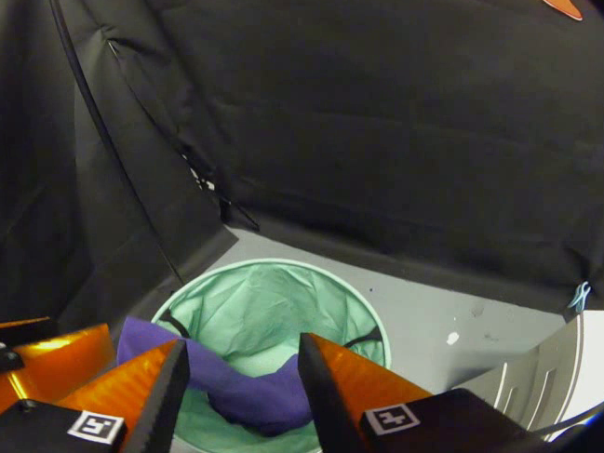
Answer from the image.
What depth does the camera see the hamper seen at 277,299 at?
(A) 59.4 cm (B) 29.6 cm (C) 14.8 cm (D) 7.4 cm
A
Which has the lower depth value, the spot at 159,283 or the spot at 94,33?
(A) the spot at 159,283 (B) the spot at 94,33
B
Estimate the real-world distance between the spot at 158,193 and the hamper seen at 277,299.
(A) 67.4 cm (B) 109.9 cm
A
